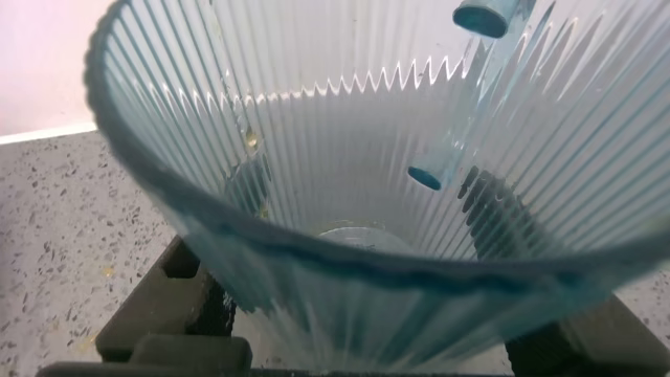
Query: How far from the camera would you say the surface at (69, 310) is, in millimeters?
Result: 153 mm.
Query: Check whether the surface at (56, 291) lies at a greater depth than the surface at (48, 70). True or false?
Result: False.
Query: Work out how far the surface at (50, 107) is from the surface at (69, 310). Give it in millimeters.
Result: 131 mm.
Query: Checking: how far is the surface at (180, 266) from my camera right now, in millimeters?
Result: 80 mm.
